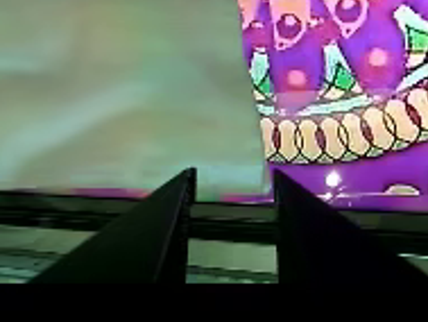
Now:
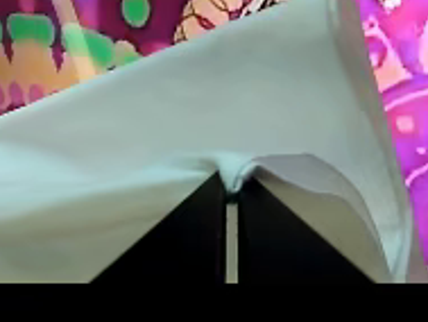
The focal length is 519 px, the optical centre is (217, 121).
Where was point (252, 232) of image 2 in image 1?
on the gripper
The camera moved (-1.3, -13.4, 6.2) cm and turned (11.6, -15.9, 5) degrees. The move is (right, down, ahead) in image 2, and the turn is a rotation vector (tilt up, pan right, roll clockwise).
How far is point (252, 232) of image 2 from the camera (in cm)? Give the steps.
Same point in image 1: it moves with the camera, so can't triangulate
Depth by eye ≈ 12.0 cm
